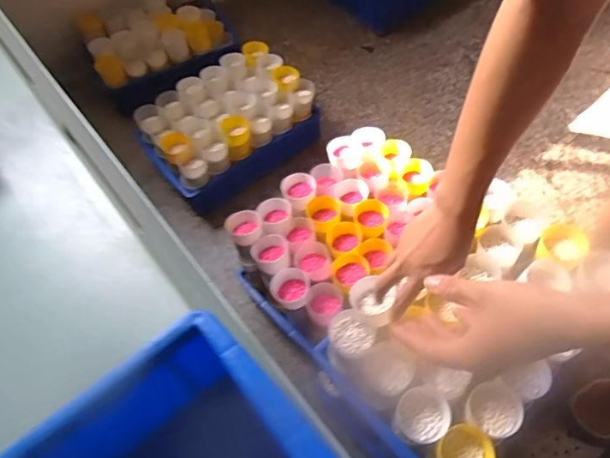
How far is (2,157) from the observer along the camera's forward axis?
1.920 ft

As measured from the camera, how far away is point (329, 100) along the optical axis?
1.36 meters

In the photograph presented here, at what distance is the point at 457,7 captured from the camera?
4.921ft

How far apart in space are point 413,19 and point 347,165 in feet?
2.57

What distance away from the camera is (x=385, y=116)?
1325 millimetres

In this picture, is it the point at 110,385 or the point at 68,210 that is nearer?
the point at 110,385

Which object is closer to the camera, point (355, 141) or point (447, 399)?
point (447, 399)

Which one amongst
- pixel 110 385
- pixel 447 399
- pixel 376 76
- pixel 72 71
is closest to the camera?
pixel 110 385

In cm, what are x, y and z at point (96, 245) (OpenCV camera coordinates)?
(-21.7, 1.7, 52.3)

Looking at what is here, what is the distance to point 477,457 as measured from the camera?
59.2cm

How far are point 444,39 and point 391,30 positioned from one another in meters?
0.17

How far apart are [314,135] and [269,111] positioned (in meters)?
0.18

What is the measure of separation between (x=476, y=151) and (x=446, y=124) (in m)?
0.88

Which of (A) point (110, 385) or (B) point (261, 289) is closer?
(A) point (110, 385)

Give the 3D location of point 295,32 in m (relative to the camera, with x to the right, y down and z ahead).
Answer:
(-0.029, -0.635, 1.575)

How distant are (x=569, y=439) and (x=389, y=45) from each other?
1123 mm

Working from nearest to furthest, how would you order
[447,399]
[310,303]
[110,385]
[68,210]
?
[110,385] → [68,210] → [447,399] → [310,303]

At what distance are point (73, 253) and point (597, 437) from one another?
2.873 feet

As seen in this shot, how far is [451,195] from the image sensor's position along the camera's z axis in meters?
0.48

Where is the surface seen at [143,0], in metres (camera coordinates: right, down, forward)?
(-0.482, -0.687, 1.483)

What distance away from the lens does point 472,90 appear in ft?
1.41

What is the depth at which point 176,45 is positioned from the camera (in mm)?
1320

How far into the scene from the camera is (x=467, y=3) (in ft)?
4.92
